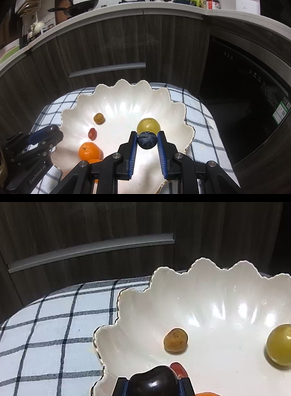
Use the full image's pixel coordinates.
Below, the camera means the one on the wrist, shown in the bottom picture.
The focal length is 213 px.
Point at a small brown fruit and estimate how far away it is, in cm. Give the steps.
Position in the image: (176, 340)
Opposite edges: (174, 354), (176, 327)
Apparent size = sqrt((176 - 174)^2 + (354 - 327)^2) = 27 px
Real size: about 3.0 cm
Depth = focal length * real size / apparent size = 213 * 3.0 / 27 = 23.7 cm
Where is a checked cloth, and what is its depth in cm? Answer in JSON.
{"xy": [34, 356], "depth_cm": 24.9}
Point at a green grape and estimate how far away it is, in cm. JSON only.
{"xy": [284, 344], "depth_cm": 19.9}
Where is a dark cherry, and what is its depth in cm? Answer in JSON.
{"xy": [153, 395], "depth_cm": 11.0}
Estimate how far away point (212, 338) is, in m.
0.26
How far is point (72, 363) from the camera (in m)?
0.24
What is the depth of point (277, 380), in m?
0.21
